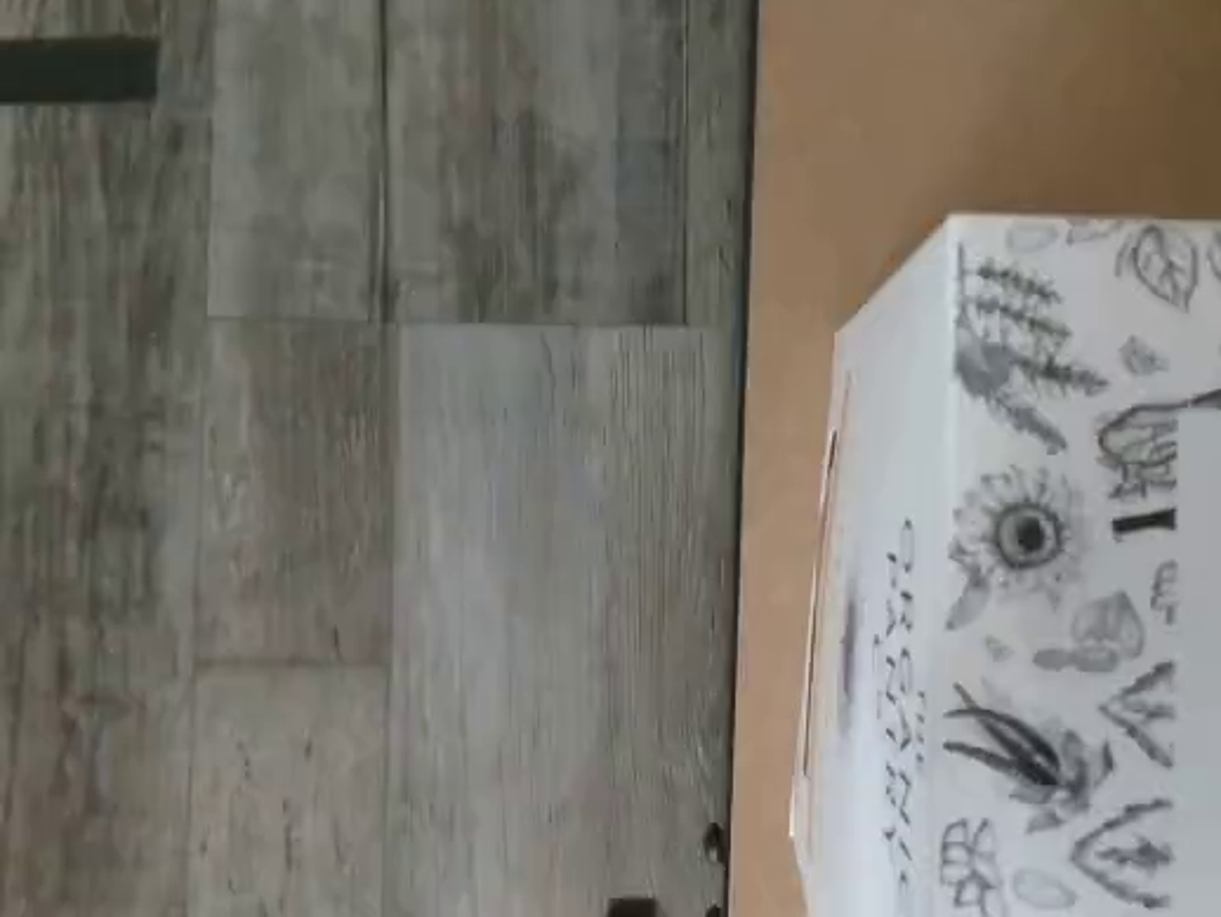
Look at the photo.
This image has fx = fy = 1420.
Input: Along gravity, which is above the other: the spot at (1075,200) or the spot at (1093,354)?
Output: spot at (1093,354)
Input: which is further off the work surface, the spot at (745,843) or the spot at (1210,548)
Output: spot at (1210,548)
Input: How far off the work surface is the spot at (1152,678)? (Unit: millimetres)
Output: 187
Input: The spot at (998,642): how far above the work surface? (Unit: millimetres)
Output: 184
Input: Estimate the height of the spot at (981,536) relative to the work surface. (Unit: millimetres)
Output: 183
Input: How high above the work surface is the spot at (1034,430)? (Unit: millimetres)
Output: 184
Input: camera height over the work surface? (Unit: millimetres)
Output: 337
